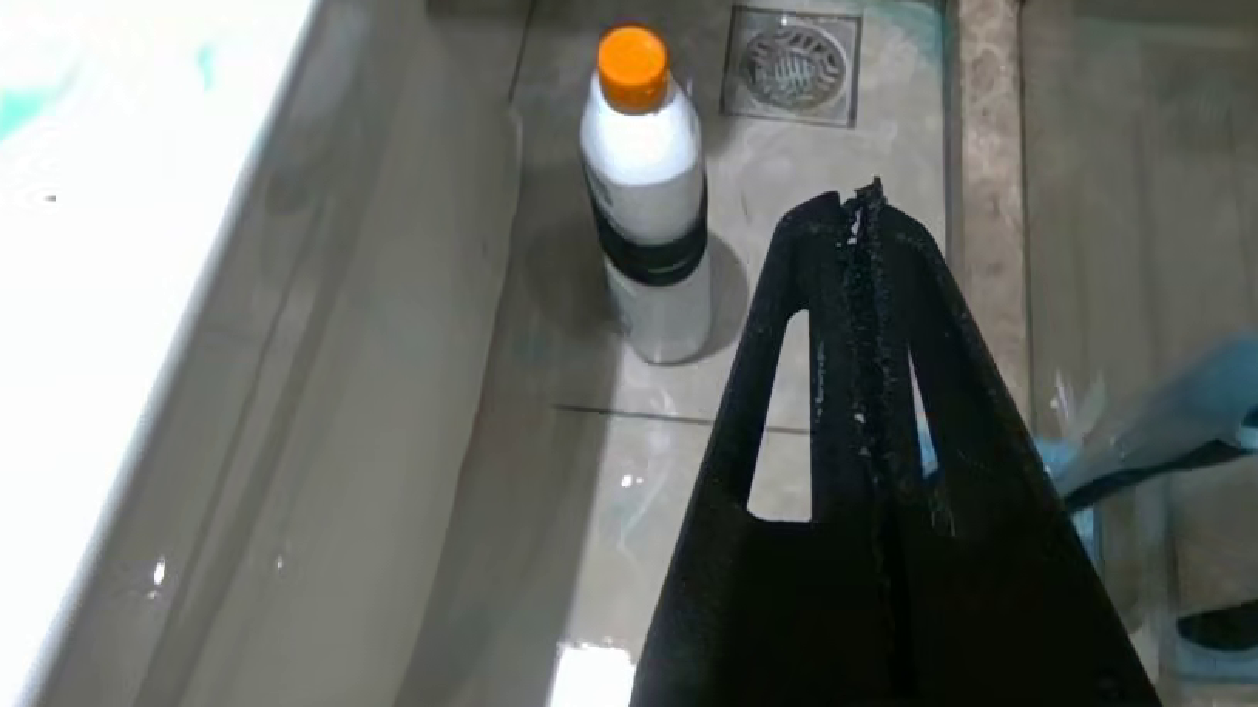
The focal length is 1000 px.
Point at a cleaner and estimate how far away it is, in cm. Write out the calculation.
Pixel: (641, 119)
Edge pixels: (591, 201), (706, 187)
Size in pixels = sqrt((706 - 591)^2 + (201 - 187)^2) = 116 px
Physical size ≈ 5.7 cm
Distance = focal length * physical size / size in pixels = 1000 * 5.7 / 116 = 49.1 cm
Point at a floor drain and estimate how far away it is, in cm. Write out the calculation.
Pixel: (791, 57)
Edge pixels: (729, 59), (854, 72)
Size in pixels = sqrt((854 - 729)^2 + (72 - 59)^2) = 126 px
Physical size ≈ 9.7 cm
Distance = focal length * physical size / size in pixels = 1000 * 9.7 / 126 = 77.0 cm
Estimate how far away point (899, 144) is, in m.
0.748
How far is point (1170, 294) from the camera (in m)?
0.685
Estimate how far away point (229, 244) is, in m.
0.247
